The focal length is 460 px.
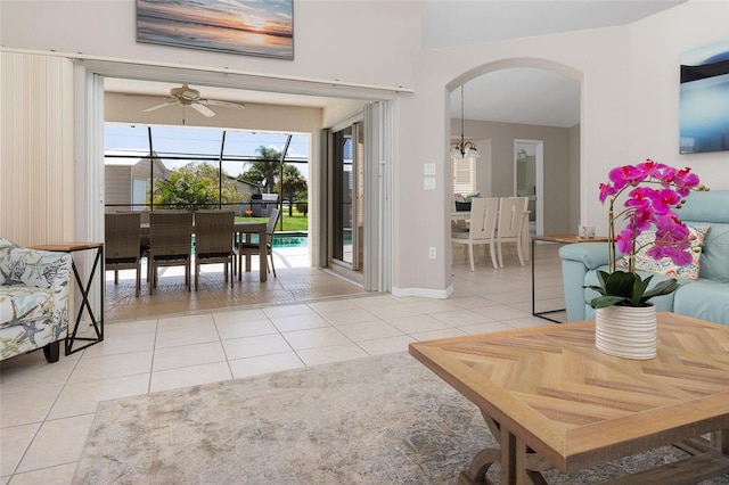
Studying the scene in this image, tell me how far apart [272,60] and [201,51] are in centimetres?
59

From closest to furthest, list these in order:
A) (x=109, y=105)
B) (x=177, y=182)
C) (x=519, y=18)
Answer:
(x=519, y=18) < (x=109, y=105) < (x=177, y=182)

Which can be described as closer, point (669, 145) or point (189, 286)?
point (669, 145)

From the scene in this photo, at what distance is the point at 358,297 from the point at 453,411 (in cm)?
263

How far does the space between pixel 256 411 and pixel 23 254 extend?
1.84 m

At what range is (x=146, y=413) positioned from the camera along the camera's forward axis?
2.09 metres

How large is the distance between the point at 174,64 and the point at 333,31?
143 cm

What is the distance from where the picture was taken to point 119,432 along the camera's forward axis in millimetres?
1920

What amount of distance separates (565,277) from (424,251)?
1526 millimetres

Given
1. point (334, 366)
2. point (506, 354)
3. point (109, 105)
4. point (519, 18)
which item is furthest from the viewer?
point (109, 105)

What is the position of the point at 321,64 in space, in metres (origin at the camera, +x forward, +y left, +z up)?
(4.18, 0.39, 1.61)

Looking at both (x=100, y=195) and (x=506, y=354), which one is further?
(x=100, y=195)

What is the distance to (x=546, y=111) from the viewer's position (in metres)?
9.19

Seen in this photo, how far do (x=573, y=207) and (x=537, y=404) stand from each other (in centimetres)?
1008

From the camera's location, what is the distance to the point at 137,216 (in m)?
4.75

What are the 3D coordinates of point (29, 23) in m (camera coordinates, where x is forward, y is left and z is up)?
(3.23, 2.35, 1.54)

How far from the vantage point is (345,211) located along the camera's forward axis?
20.8 ft

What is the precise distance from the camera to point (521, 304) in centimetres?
431

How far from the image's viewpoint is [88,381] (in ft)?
8.18

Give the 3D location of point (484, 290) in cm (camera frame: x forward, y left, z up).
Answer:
(497, -130, -52)

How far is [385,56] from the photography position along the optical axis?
4.44 meters

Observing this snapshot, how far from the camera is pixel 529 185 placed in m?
10.2
